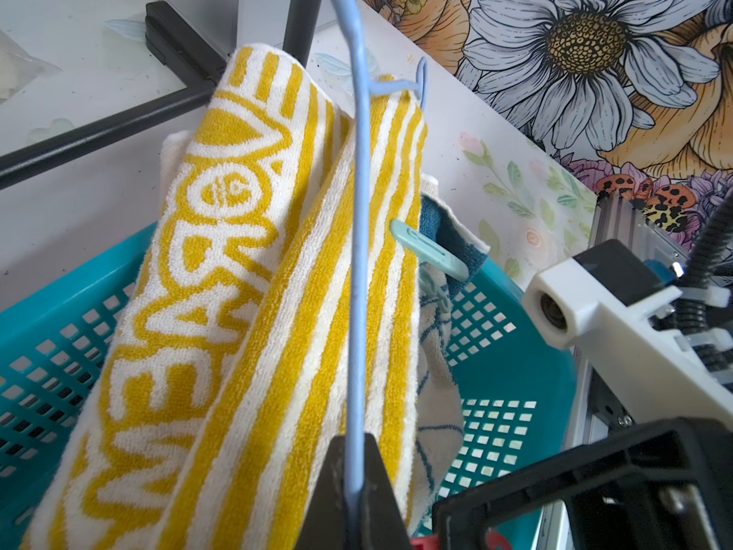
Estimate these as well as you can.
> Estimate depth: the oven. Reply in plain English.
This image doesn't seem to have an oven in it.
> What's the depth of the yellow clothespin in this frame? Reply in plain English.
I'd need a view that shows the yellow clothespin, and this one doesn't.
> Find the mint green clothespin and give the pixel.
426,248
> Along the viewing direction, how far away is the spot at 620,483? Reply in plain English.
Around 109 mm.
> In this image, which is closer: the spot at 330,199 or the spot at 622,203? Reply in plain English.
The spot at 330,199.
